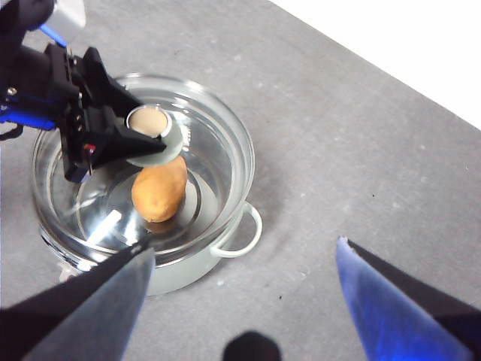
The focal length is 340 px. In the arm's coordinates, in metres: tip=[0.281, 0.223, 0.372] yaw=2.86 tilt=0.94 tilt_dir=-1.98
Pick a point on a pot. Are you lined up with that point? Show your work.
Pot: pixel (176, 274)
Going straight down, the gripper lands at: (193, 345)
Error right in the picture ≈ -0.030 m
Error up in the picture ≈ 0.060 m
Picture right, in the arm's axes = (cos(yaw), sin(yaw)) = (cos(2.86), sin(2.86)) = (-0.961, 0.278)
Picture up, in the arm's axes = (-sin(yaw), cos(yaw)) = (-0.278, -0.961)
Move = error right × picture right + error up × picture up = -0.030 × (-0.961, 0.278) + 0.060 × (-0.278, -0.961) = (0.012, -0.066) m
Target = tip + move = (0.281, 0.223) + (0.012, -0.066) = (0.293, 0.157) m
Distance to move = √(0.012² + (-0.066)²) = 0.067 m
Lined up (within 0.02 m)? 0.067 ≥ 0.02, so no
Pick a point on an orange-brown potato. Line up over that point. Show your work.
Orange-brown potato: pixel (158, 187)
Going straight down, the gripper lands at: (193, 345)
Error right in the picture ≈ -0.063 m
Error up in the picture ≈ 0.160 m
Picture right, in the arm's axes = (cos(yaw), sin(yaw)) = (cos(2.86), sin(2.86)) = (-0.961, 0.278)
Picture up, in the arm's axes = (-sin(yaw), cos(yaw)) = (-0.278, -0.961)
Move = error right × picture right + error up × picture up = -0.063 × (-0.961, 0.278) + 0.160 × (-0.278, -0.961) = (0.016, -0.171) m
Target = tip + move = (0.281, 0.223) + (0.016, -0.171) = (0.297, 0.052) m
Distance to move = √(0.016² + (-0.171)²) = 0.172 m
Lined up already (within 0.02 m)? 0.172 ≥ 0.02, so no
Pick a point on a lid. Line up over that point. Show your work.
Lid: pixel (214, 143)
Going straight down, the gripper lands at: (193, 345)
Error right in the picture ≈ -0.002 m
Error up in the picture ≈ 0.221 m
Picture right, in the arm's axes = (cos(yaw), sin(yaw)) = (cos(2.86), sin(2.86)) = (-0.961, 0.278)
Picture up, in the arm's axes = (-sin(yaw), cos(yaw)) = (-0.278, -0.961)
Move = error right × picture right + error up × picture up = -0.002 × (-0.961, 0.278) + 0.221 × (-0.278, -0.961) = (-0.060, -0.213) m
Target = tip + move = (0.281, 0.223) + (-0.060, -0.213) = (0.221, 0.010) m
Distance to move = √((-0.060)² + (-0.213)²) = 0.221 m
Lined up already (within 0.02 m)? 0.221 ≥ 0.02, so no
